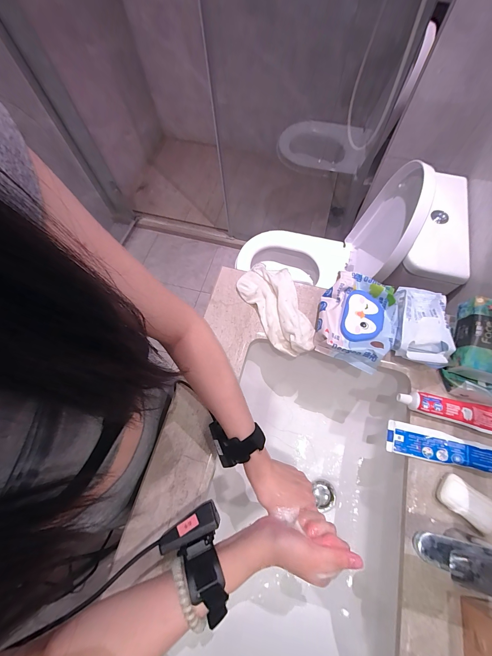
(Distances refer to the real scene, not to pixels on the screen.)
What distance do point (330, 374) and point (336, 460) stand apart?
0.660 ft

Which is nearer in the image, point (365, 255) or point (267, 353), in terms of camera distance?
point (267, 353)

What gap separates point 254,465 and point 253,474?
0.013 m

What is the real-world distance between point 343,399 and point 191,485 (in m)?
0.369

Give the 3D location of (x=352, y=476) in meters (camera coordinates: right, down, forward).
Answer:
(0.238, 0.331, 0.556)

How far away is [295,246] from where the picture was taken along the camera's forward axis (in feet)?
4.064

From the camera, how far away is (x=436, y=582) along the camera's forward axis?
13.67 inches

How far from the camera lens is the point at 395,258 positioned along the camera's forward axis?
71.6 centimetres

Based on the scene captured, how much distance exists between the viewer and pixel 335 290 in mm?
503

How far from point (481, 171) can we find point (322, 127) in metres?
1.202

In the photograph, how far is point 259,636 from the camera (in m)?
0.414

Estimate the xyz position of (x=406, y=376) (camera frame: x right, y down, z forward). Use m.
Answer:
(0.300, 0.092, 0.475)

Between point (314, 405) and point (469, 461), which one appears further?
point (314, 405)

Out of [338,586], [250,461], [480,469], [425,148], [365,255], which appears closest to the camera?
[250,461]

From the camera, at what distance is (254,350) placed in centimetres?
56.6

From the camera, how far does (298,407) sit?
0.611 metres

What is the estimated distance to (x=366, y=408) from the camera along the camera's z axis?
0.579m

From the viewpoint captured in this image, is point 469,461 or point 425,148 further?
point 425,148

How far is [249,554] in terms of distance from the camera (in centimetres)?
27.6

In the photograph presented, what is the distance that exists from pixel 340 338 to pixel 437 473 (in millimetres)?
267

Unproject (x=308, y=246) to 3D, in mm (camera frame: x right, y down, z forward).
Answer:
(292, -371, 1224)

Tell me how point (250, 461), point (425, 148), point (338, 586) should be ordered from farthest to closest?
point (425, 148)
point (338, 586)
point (250, 461)

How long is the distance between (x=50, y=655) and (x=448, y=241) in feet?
3.368
